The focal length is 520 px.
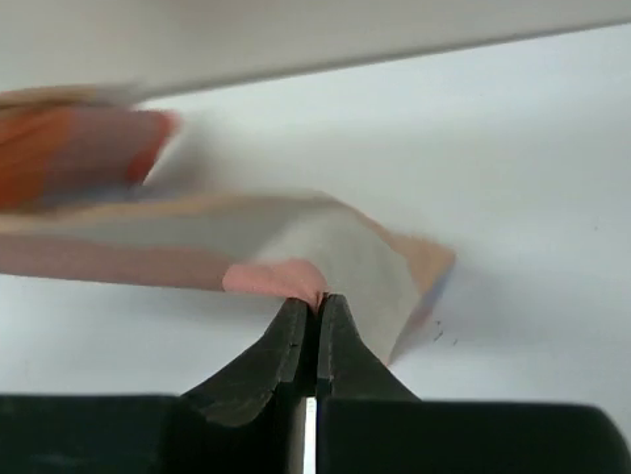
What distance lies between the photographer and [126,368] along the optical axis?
504mm

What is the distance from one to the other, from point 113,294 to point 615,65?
1.764 ft

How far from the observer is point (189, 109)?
0.593m

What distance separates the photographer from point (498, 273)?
436 mm

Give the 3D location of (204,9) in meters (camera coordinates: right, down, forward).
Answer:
(-0.103, -0.210, 0.482)

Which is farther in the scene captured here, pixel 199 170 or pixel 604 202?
pixel 199 170

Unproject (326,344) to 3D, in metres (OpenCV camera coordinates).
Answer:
(0.002, 0.021, 0.103)

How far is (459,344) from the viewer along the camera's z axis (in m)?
0.426

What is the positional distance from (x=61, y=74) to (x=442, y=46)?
16.45 inches

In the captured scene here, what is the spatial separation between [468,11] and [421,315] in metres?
0.287

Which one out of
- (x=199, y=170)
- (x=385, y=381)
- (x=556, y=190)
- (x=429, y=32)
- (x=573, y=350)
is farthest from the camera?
(x=199, y=170)

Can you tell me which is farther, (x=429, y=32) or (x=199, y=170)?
(x=199, y=170)

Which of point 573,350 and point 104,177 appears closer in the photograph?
point 573,350

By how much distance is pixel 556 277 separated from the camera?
16.61 inches

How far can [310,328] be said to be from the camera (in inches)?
4.63

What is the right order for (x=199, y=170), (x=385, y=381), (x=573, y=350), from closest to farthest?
(x=385, y=381), (x=573, y=350), (x=199, y=170)

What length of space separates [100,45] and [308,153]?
0.781 feet

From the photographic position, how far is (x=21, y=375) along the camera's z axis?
53.8cm

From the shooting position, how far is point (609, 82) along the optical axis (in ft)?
1.521

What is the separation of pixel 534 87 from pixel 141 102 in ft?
1.457

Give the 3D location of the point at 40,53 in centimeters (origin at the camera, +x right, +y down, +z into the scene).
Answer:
(-28.6, -19.1, 54.6)

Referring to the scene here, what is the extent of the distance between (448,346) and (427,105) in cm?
23.6

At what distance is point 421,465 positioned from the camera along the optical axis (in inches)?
1.20
